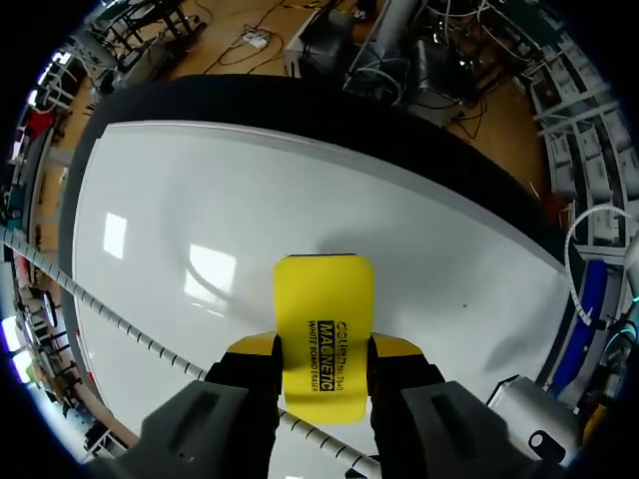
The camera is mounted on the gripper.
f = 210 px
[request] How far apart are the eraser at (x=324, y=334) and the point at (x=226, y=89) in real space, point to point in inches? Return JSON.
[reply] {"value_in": 9.1}
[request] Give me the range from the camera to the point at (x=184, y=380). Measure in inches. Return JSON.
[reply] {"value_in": 6.1}
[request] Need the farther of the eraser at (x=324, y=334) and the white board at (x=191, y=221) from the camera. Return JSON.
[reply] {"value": "white board"}
